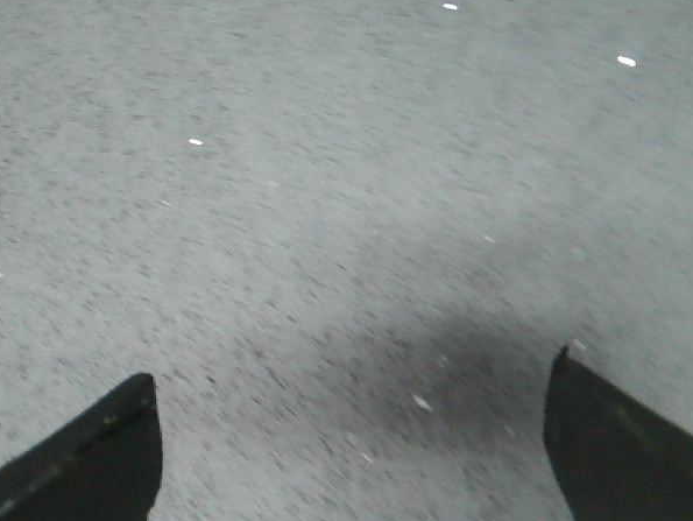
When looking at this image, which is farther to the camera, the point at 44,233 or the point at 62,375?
the point at 44,233

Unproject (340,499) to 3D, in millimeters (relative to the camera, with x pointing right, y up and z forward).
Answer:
(-3, -113, 275)

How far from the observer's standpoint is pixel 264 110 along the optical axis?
34.5 cm

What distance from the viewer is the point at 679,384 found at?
0.975 feet

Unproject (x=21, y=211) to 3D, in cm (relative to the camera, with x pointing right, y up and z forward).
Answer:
(-18.0, 2.7, 32.0)

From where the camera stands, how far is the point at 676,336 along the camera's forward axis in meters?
0.305

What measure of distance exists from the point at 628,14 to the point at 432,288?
0.231 meters

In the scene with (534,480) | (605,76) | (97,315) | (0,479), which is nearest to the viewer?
(0,479)

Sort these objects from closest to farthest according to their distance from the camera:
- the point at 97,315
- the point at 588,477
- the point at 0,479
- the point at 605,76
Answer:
1. the point at 0,479
2. the point at 588,477
3. the point at 97,315
4. the point at 605,76

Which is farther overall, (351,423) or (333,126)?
(333,126)

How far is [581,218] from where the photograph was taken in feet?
1.071

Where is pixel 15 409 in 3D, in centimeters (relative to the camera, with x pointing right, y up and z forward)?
(-16.3, -7.3, 28.5)

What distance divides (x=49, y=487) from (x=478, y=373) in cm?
24.6

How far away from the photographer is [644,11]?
1.234 ft

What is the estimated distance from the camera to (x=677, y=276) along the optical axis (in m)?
0.316

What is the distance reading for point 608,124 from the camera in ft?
1.139

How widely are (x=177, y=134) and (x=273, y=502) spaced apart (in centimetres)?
21.0

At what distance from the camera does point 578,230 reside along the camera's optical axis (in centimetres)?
32.4

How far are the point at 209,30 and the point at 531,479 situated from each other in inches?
12.50

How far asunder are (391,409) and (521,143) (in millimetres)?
173

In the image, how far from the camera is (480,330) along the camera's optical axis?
0.996ft

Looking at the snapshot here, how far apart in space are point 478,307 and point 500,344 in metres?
0.022

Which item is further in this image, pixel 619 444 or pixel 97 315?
pixel 97 315
